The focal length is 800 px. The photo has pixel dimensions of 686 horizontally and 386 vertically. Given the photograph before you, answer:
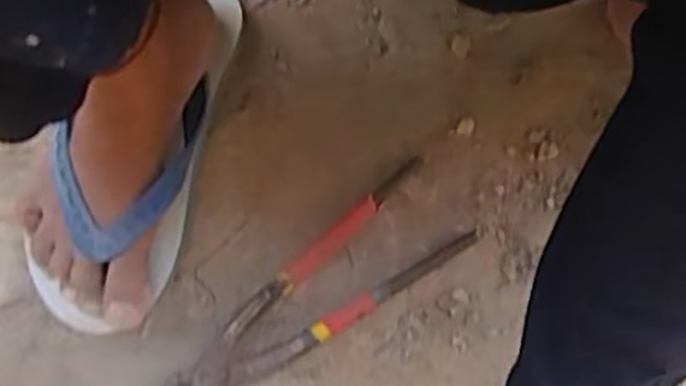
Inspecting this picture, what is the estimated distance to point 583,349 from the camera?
325mm

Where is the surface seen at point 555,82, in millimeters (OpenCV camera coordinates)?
(147, -77, 548)

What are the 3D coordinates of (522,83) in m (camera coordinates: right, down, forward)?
(0.125, -0.076, 0.548)

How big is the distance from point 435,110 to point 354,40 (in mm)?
78

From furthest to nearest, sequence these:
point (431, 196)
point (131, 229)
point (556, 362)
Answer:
point (431, 196) > point (131, 229) > point (556, 362)

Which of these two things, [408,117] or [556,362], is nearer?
[556,362]

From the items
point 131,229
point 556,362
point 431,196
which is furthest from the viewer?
point 431,196

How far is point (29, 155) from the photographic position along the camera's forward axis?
0.544m

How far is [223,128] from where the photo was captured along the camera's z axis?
1.806ft

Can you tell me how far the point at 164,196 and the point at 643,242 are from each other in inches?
11.70

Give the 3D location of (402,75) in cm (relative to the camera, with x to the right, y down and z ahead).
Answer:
(4.2, -8.3, 55.6)

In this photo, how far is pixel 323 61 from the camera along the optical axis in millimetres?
563

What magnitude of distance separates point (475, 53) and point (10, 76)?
1.012ft

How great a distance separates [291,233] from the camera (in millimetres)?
534

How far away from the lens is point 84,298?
50.0 centimetres

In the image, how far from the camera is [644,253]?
296mm

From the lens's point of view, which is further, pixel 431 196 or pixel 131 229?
pixel 431 196

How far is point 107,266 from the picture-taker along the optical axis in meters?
0.496

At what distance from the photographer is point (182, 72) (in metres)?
0.510

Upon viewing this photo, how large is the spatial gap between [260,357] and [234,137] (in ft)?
0.495

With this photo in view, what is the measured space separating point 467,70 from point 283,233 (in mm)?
170

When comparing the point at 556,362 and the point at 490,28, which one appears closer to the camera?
the point at 556,362

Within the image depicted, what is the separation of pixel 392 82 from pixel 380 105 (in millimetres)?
19
